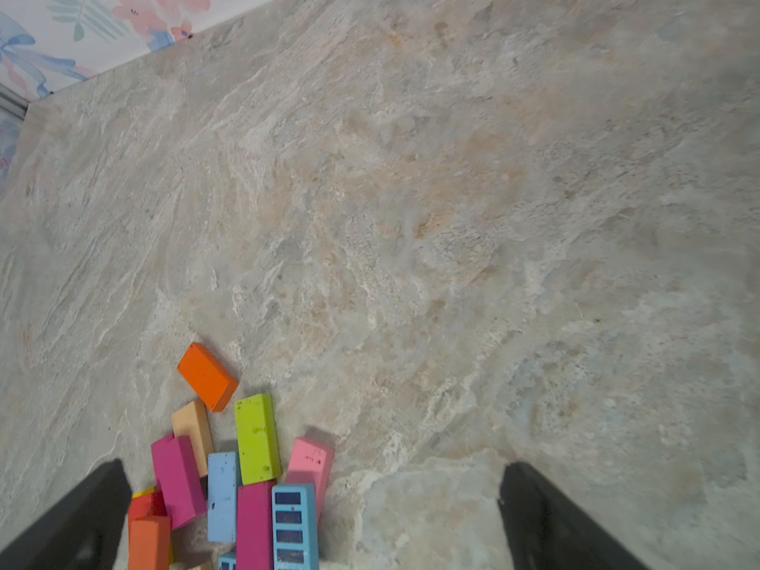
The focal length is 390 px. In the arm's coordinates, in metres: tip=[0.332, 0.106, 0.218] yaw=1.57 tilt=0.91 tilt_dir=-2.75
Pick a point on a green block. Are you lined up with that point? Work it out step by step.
Green block: pixel (258, 441)
Spot straight below the gripper: (457, 443)
Error right in the picture ≈ -0.156 m
Error up in the picture ≈ -0.004 m
Picture right, in the arm's axes = (cos(yaw), sin(yaw)) = (cos(1.57), sin(1.57)) = (0.001, 1.000)
Picture up, in the arm's axes = (-sin(yaw), cos(yaw)) = (-1.000, 0.001)
Move = error right × picture right + error up × picture up = -0.156 × (0.001, 1.000) + (-0.004) × (-1.000, 0.001) = (0.004, -0.156) m
Target = tip + move = (0.332, 0.106) + (0.004, -0.156) = (0.336, -0.050) m
Distance to move = √(0.004² + (-0.156)²) = 0.156 m
Lined up (within 0.02 m)? 0.156 ≥ 0.02, so no
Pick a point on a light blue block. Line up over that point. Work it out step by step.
Light blue block: pixel (222, 461)
Spot straight below the gripper: (457, 443)
Error right in the picture ≈ -0.192 m
Error up in the picture ≈ -0.019 m
Picture right, in the arm's axes = (cos(yaw), sin(yaw)) = (cos(1.57), sin(1.57)) = (0.001, 1.000)
Picture up, in the arm's axes = (-sin(yaw), cos(yaw)) = (-1.000, 0.001)
Move = error right × picture right + error up × picture up = -0.192 × (0.001, 1.000) + (-0.019) × (-1.000, 0.001) = (0.019, -0.192) m
Target = tip + move = (0.332, 0.106) + (0.019, -0.192) = (0.351, -0.086) m
Distance to move = √(0.019² + (-0.192)²) = 0.193 m
Lined up to begin with (within 0.02 m)? 0.193 ≥ 0.02, so no
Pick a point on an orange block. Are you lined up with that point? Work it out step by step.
Orange block: pixel (211, 380)
Spot straight below the gripper: (457, 443)
Error right in the picture ≈ -0.211 m
Error up in the picture ≈ 0.043 m
Picture right, in the arm's axes = (cos(yaw), sin(yaw)) = (cos(1.57), sin(1.57)) = (0.001, 1.000)
Picture up, in the arm's axes = (-sin(yaw), cos(yaw)) = (-1.000, 0.001)
Move = error right × picture right + error up × picture up = -0.211 × (0.001, 1.000) + 0.043 × (-1.000, 0.001) = (-0.043, -0.211) m
Target = tip + move = (0.332, 0.106) + (-0.043, -0.211) = (0.289, -0.105) m
Distance to move = √((-0.043)² + (-0.211)²) = 0.215 m
Lined up (within 0.02 m)? 0.215 ≥ 0.02, so no
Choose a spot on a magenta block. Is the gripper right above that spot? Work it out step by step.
Magenta block: pixel (175, 463)
Spot straight below the gripper: (457, 443)
Error right in the picture ≈ -0.232 m
Error up in the picture ≈ -0.022 m
Picture right, in the arm's axes = (cos(yaw), sin(yaw)) = (cos(1.57), sin(1.57)) = (0.001, 1.000)
Picture up, in the arm's axes = (-sin(yaw), cos(yaw)) = (-1.000, 0.001)
Move = error right × picture right + error up × picture up = -0.232 × (0.001, 1.000) + (-0.022) × (-1.000, 0.001) = (0.022, -0.232) m
Target = tip + move = (0.332, 0.106) + (0.022, -0.232) = (0.354, -0.126) m
Distance to move = √(0.022² + (-0.232)²) = 0.233 m
Lined up (within 0.02 m)? 0.233 ≥ 0.02, so no
